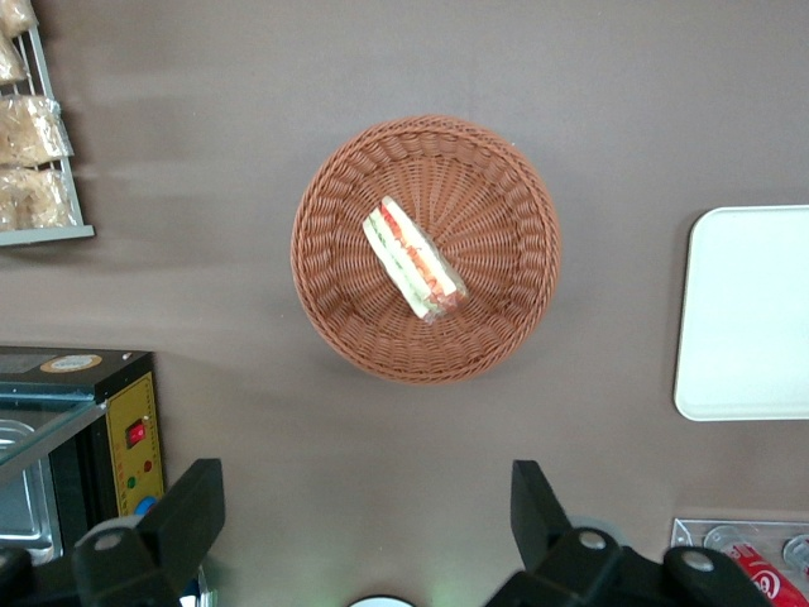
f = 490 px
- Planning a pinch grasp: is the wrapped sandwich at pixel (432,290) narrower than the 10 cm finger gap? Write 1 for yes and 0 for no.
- 1
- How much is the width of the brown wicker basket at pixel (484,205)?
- About 28.9 cm
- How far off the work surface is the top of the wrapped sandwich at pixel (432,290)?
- About 13.0 cm
